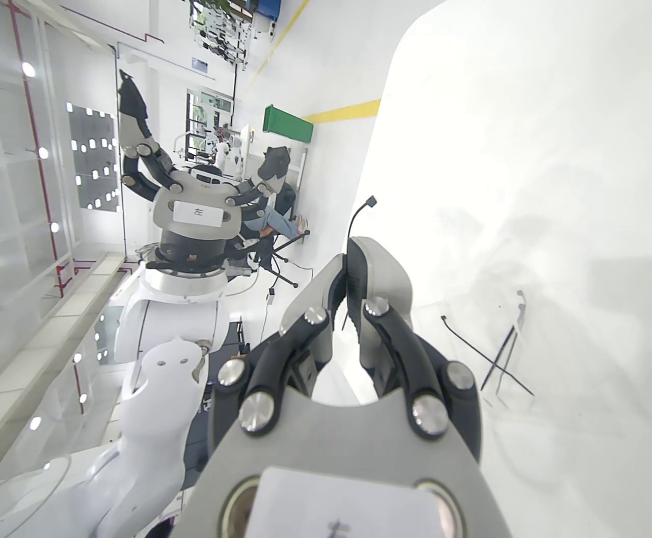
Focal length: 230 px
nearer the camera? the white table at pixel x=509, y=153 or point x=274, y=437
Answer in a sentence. Pretty sure it's point x=274, y=437.
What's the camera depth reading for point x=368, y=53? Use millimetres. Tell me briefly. Close to 1632 mm.
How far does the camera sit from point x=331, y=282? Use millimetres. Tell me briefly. 106 mm from the camera.
